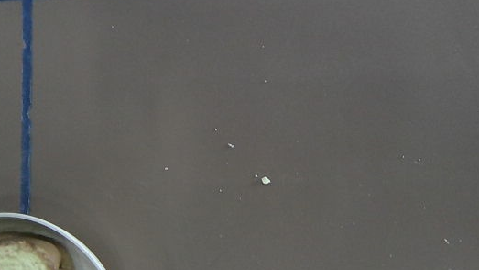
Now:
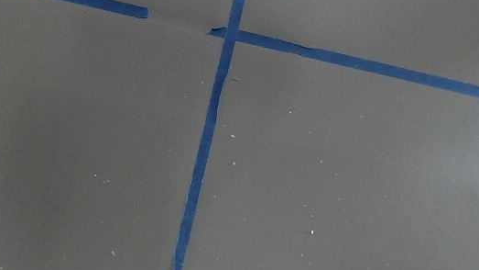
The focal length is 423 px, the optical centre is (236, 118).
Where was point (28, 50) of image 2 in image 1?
[299, 41]
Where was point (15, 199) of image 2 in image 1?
[321, 201]
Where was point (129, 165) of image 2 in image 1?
[439, 137]
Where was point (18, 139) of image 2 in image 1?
[310, 135]
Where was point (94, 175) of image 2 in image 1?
[402, 157]
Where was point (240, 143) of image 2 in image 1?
out of view
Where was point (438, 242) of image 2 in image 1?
out of view
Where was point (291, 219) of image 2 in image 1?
out of view
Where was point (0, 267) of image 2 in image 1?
out of view
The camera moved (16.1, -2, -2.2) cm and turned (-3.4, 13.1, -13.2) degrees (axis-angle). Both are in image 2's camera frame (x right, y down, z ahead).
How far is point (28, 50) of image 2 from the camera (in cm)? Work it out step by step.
In image 1: (299, 41)
Lens distortion: small
With the camera's turn undone = (299, 41) rotated by (3.4, -13.1, 13.2) degrees = (222, 21)
Parallax in x = 222 - 28 = 194 px
Pixels from centre = 222 - 236 = -14 px
Depth = (focal length × move right - pixels from centre × move ahead) / parallax = (423 × 16.1 - (-14) × (-2.2)) / 194 = (6810.3 - 30.8) / 194 = 6779.5 / 194 = 34.9 cm
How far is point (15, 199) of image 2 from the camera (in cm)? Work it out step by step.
In image 1: (321, 201)
Lens distortion: small
With the camera's turn undone = (321, 201) rotated by (3.4, -13.1, 13.2) degrees = (206, 180)
Parallax in x = 206 - 15 = 191 px
Pixels from centre = 206 - 236 = -30 px
Depth = (focal length × move right - pixels from centre × move ahead) / parallax = (423 × 16.1 - (-30) × (-2.2)) / 191 = (6810.3 - 66) / 191 = 6744.3 / 191 = 35.3 cm
